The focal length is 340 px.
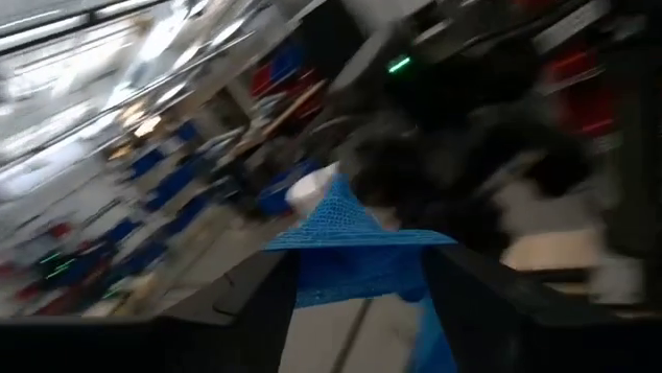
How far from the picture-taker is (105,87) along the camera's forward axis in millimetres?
4952

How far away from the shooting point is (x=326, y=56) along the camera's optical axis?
4.908 m

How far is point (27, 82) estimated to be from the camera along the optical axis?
4.119 metres

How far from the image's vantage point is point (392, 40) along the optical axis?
24.5 centimetres

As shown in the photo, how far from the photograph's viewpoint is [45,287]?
387.2cm

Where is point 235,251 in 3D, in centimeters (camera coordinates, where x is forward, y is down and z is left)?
(429.7, 82.3, 121.3)

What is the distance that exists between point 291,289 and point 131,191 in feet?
19.810

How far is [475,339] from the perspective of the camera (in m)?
0.078

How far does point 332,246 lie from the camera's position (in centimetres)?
9.5

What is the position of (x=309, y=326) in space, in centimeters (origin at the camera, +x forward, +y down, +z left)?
(225.8, 94.0, 14.3)

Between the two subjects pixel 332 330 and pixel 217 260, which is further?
pixel 217 260

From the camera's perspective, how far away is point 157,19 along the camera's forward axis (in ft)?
16.139

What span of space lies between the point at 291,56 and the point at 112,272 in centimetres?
395.2

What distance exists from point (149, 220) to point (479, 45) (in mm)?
5936

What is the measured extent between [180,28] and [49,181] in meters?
2.944

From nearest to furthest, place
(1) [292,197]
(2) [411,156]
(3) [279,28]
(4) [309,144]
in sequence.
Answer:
(2) [411,156] → (1) [292,197] → (4) [309,144] → (3) [279,28]

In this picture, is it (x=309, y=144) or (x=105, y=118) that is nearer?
(x=309, y=144)

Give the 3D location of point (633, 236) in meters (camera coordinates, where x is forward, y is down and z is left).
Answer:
(0.437, 0.066, -0.400)

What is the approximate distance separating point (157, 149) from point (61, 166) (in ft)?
4.318

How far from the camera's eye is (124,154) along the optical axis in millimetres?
5330

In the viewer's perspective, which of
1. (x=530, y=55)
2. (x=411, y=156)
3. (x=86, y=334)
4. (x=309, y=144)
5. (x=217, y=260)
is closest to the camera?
(x=86, y=334)

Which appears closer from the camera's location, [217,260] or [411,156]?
[411,156]

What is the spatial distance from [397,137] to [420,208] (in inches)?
1.96
